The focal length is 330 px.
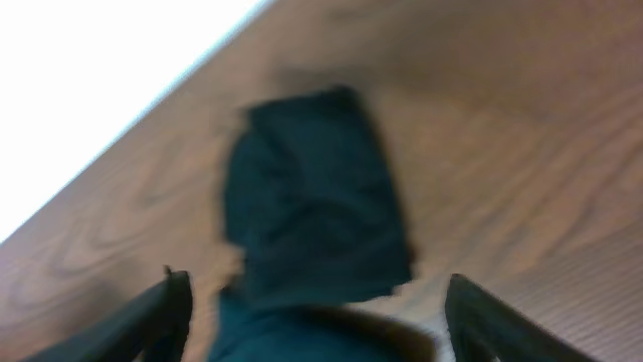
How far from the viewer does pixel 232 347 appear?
0.29 m

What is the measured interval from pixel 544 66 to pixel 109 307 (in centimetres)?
51.9

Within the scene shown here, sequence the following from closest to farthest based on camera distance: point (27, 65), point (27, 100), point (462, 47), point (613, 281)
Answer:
point (613, 281) < point (462, 47) < point (27, 65) < point (27, 100)

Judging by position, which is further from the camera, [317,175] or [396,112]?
[396,112]

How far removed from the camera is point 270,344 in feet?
0.89

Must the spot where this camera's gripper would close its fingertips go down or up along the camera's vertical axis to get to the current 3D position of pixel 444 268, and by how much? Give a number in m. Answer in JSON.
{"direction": "down", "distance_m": 0.035}

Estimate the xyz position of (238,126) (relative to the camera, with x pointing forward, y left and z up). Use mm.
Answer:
(346, 85, 57)

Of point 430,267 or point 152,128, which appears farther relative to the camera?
point 152,128

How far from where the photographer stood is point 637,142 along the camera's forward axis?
8.45 inches

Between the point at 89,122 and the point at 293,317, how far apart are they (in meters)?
0.35

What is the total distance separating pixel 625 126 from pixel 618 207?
0.06 metres

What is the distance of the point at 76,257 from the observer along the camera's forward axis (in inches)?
17.16

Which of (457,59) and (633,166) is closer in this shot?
(633,166)

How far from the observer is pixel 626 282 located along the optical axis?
211 mm

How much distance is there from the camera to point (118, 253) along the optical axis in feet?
1.33

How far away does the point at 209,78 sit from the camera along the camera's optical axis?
0.37 metres

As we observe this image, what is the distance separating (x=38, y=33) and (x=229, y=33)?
0.17 m

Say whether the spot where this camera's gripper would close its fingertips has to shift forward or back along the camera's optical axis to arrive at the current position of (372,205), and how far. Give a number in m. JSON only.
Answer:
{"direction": "forward", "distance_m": 0.142}

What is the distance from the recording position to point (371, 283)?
23.0cm

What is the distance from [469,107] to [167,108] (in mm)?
331

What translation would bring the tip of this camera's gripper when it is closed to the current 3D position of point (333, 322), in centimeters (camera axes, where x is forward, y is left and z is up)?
(17.5, -1.2, -8.4)

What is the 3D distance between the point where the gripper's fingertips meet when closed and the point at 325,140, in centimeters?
15.6

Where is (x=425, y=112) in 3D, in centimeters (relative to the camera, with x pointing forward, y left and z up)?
(27.0, -8.9, 5.6)

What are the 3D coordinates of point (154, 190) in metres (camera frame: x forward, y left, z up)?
(0.388, 0.196, -0.013)

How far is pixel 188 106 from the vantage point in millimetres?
377

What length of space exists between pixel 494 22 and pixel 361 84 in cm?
11.5

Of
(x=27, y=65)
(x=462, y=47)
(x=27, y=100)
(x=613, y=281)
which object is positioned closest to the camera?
(x=613, y=281)
